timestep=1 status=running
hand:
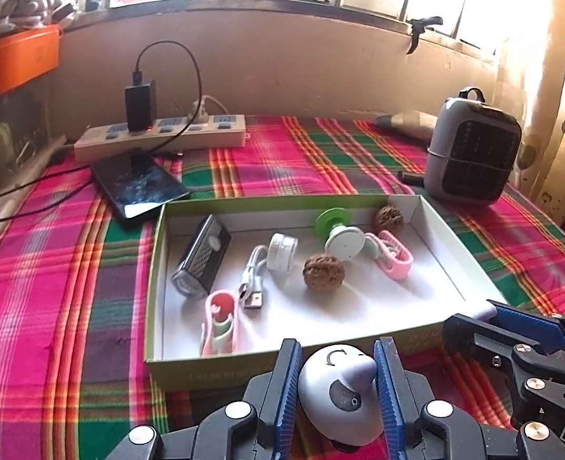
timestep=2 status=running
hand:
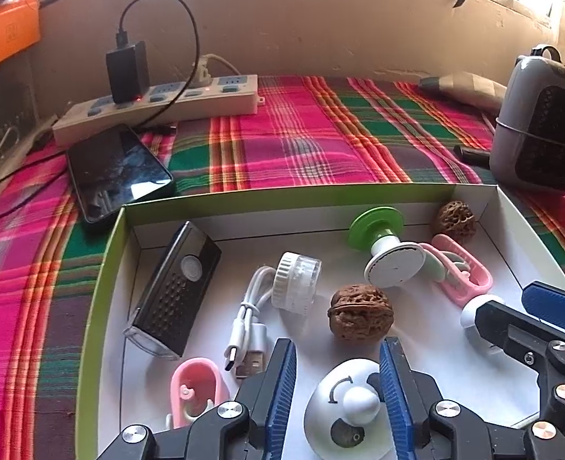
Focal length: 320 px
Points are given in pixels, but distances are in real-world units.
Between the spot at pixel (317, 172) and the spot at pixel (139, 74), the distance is 235 millimeters.
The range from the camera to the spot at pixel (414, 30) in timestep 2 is 393 millimeters.
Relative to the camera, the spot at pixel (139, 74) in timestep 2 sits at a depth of 299 millimeters.
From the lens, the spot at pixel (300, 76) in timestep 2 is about 412 millimeters away.
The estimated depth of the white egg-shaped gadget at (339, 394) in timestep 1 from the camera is 95 millimeters.
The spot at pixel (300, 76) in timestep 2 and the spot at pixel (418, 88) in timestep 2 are 164 millimeters apart.
